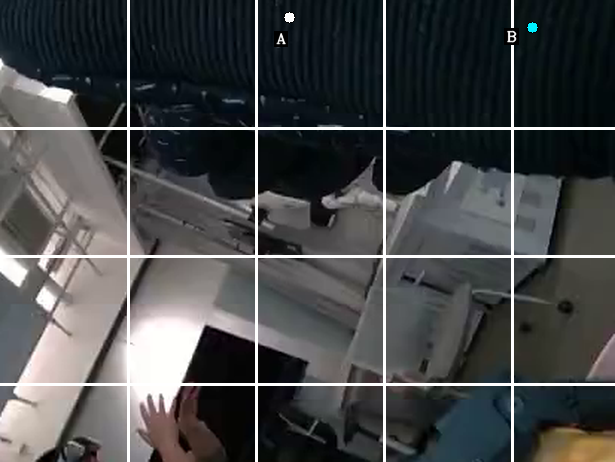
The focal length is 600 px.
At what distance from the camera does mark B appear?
9.5 cm
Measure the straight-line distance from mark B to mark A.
3.9 cm
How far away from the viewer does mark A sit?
10.5 cm
